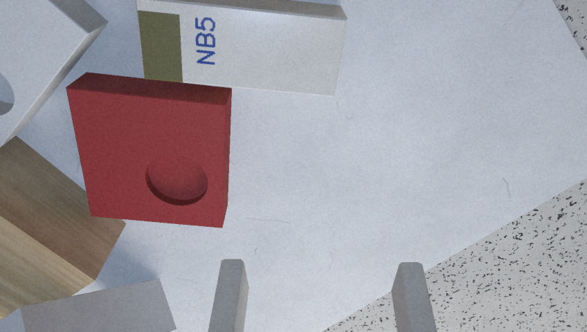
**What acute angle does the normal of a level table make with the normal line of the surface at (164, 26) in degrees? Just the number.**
0

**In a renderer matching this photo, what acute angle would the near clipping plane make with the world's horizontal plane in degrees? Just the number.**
32

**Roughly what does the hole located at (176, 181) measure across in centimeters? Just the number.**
3.3

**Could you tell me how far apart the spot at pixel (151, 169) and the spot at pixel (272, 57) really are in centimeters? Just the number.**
9.6

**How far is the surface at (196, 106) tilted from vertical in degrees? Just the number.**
90

